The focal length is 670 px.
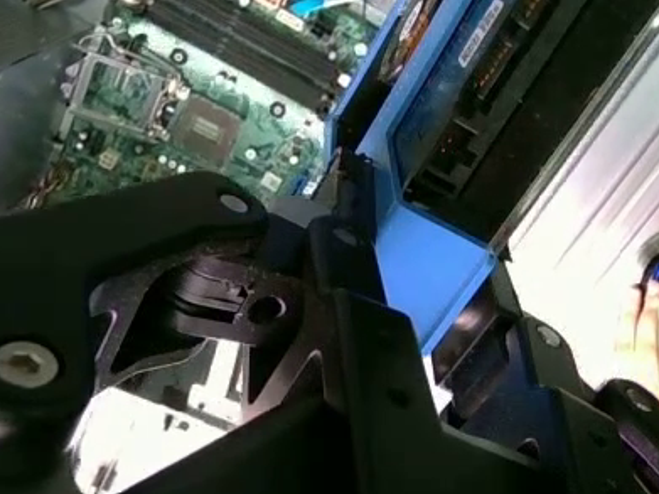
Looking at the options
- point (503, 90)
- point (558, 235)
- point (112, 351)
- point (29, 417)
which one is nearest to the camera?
point (29, 417)

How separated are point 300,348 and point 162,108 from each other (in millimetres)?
411

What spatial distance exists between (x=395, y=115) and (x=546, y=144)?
1.71 inches

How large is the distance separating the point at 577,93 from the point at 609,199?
0.427 meters

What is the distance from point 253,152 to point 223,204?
15.45 inches

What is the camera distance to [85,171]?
1.661 feet

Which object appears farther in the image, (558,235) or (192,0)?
(558,235)

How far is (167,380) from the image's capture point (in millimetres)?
430

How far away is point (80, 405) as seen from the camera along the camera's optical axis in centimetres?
6.7

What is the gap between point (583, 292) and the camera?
555 millimetres

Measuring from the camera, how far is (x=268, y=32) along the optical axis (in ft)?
1.485

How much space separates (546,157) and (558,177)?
0.404 metres

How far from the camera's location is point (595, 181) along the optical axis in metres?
0.511

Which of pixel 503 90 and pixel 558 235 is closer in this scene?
pixel 503 90

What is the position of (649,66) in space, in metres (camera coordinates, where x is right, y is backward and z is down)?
(0.232, -0.470, -0.131)

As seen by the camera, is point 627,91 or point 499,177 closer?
point 499,177

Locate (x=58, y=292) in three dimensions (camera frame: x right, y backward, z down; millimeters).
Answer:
(-31, -77, 5)

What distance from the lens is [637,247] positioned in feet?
1.753

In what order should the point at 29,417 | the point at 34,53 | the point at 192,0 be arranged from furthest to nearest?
1. the point at 192,0
2. the point at 34,53
3. the point at 29,417

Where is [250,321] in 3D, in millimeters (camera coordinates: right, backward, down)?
(-13, -109, 12)

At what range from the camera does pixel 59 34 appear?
1.413 feet

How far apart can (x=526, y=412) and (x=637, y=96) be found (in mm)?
449

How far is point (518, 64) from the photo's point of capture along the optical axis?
13.0 centimetres
